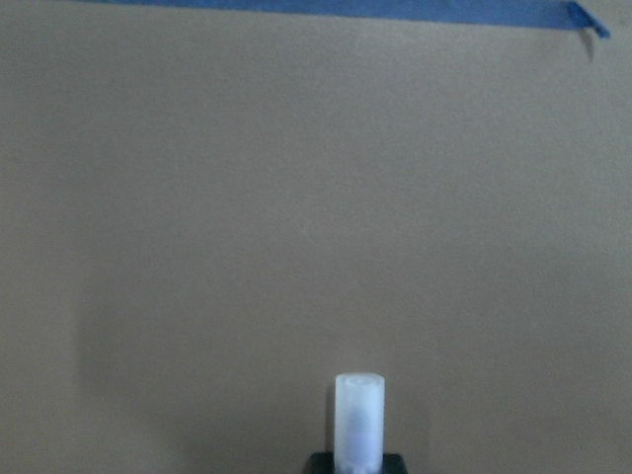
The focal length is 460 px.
Looking through the camera, the surface at (137, 236) is about 15.6 cm away.
The range from the camera to the surface at (69, 292) is 15.6 cm.
Measured in 3D, the distance from the surface at (69, 292) to the surface at (137, 236) is 3.0 cm.
The surface at (45, 174) has a depth from the camera of 15.6 cm.
The camera is separated from the surface at (325, 425) by 15.5 cm.
The surface at (45, 174) and the surface at (325, 425) are 12.8 cm apart.
The Euclidean distance from the surface at (6, 155) to the surface at (74, 132) measures 2.5 cm.
The surface at (6, 155) sits 15.6 cm from the camera.
